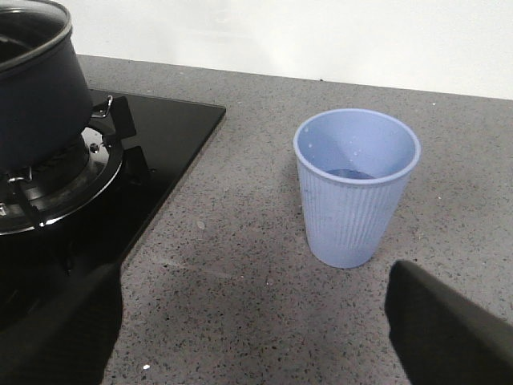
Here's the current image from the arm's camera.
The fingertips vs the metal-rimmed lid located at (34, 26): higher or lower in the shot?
Lower
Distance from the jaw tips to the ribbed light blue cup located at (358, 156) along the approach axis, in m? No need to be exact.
0.19 metres
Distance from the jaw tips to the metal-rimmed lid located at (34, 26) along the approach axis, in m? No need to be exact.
0.29 metres
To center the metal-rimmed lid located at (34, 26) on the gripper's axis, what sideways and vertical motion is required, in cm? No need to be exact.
Left 20 centimetres, then up 8 centimetres
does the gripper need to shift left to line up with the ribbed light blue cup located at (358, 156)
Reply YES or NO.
NO
